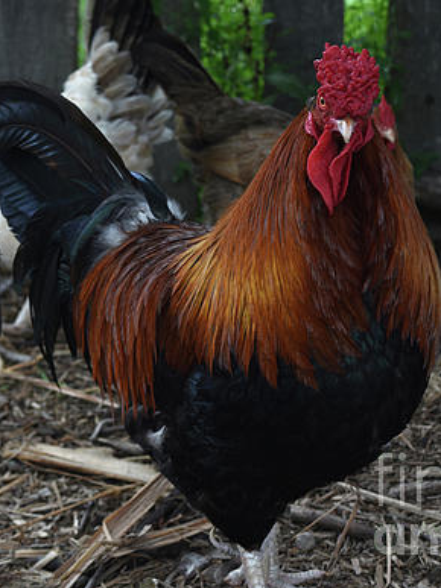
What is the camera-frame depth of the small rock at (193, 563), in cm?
315.4
